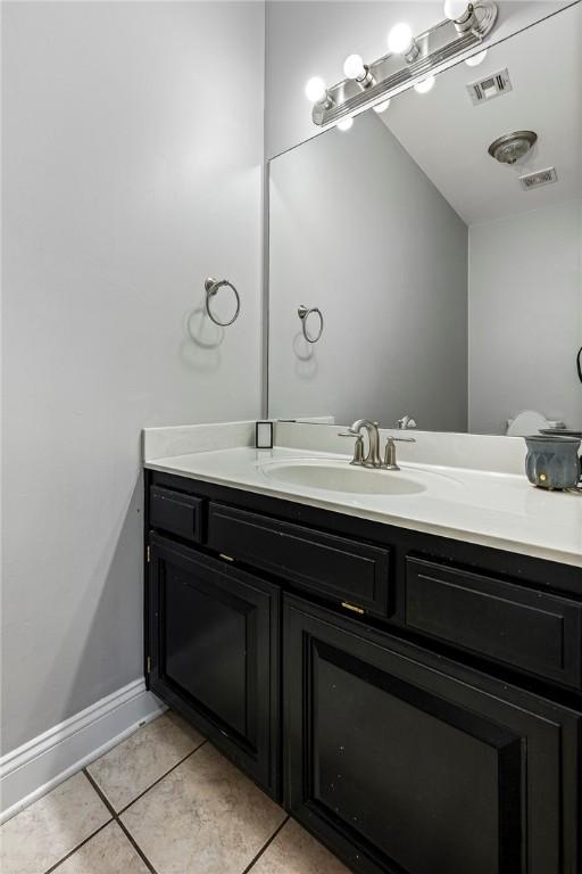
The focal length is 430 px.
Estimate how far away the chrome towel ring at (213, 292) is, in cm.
152.9
